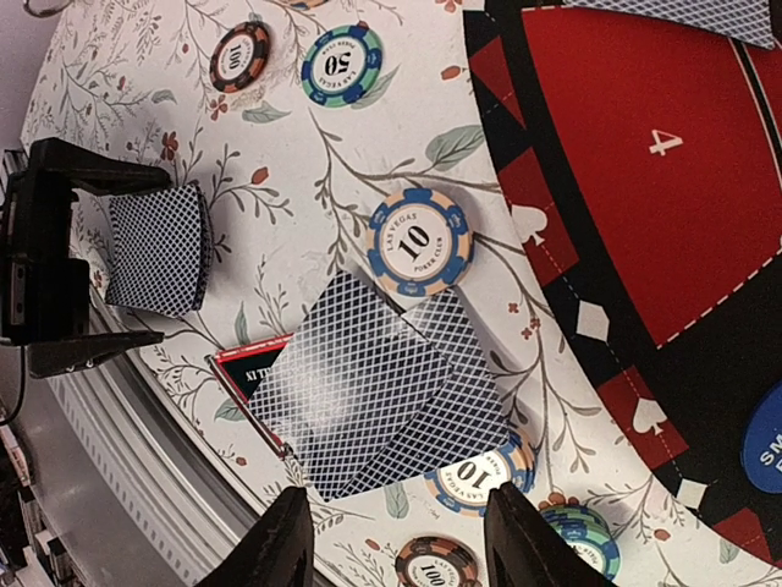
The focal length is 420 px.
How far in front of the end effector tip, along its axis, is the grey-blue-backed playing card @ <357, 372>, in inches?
2.9 in

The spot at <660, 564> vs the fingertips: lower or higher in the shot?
lower

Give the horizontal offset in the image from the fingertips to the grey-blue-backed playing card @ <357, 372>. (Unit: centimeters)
left 1.5 cm

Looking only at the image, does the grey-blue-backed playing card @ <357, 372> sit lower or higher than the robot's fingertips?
higher

